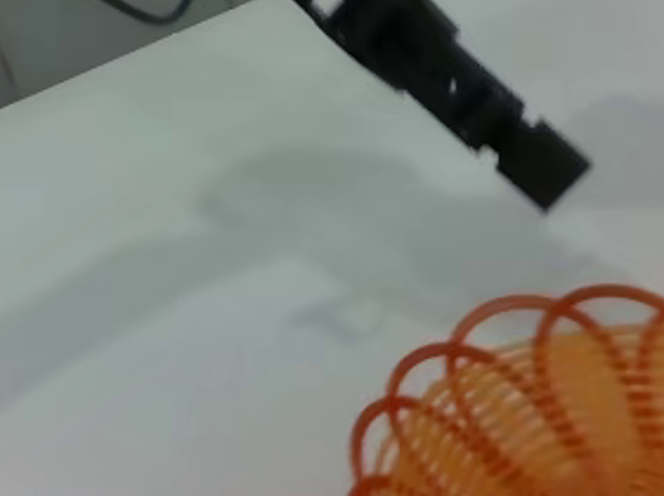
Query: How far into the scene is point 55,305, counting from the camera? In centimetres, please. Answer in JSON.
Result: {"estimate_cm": 59.8}
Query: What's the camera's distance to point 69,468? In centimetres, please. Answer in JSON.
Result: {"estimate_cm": 50.1}
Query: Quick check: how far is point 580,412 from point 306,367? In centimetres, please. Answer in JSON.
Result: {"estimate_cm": 13.6}
